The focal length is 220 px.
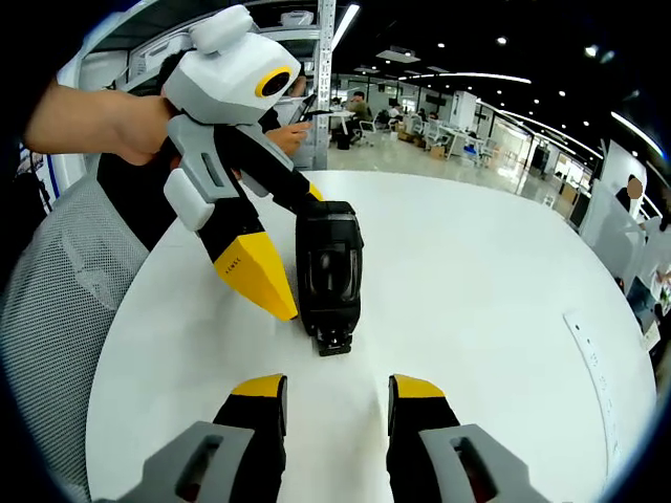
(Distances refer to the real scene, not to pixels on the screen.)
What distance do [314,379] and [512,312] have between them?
0.224 meters

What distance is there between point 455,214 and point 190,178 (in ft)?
1.315

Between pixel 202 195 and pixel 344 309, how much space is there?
0.112 meters

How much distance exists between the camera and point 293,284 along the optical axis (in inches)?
8.76

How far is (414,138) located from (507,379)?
208.79 inches

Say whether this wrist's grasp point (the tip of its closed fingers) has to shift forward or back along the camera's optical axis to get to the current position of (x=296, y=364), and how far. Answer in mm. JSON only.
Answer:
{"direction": "forward", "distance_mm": 30}

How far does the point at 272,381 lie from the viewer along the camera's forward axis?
0.094 metres

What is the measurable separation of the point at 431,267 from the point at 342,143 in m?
4.161

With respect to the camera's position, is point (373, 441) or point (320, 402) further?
point (320, 402)

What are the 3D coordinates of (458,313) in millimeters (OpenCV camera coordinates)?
(119, 46, 194)

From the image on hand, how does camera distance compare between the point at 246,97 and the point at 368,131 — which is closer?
the point at 246,97

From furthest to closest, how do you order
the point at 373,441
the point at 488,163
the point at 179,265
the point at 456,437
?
the point at 488,163 → the point at 179,265 → the point at 373,441 → the point at 456,437

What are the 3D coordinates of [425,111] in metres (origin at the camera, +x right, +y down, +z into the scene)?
(2.239, -4.025, 4.376)

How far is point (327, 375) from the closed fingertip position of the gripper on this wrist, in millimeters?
33

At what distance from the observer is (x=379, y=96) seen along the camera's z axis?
432.0cm

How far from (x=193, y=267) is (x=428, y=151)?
4.873 m

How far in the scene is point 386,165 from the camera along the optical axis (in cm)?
303.1

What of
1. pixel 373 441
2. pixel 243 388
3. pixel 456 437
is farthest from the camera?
pixel 373 441

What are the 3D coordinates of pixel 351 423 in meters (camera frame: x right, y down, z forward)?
(0.009, 0.106, 0.123)

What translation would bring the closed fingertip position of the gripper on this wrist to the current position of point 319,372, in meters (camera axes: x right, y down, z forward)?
(-0.018, 0.017, 0.026)

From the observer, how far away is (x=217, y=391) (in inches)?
5.13

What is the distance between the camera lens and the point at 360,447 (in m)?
0.110

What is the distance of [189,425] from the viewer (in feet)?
0.339

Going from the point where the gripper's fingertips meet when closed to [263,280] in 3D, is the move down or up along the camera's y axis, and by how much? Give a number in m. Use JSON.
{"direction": "up", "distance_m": 0.056}

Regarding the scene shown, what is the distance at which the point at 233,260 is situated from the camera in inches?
3.77

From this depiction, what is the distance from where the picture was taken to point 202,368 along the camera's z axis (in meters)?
0.142
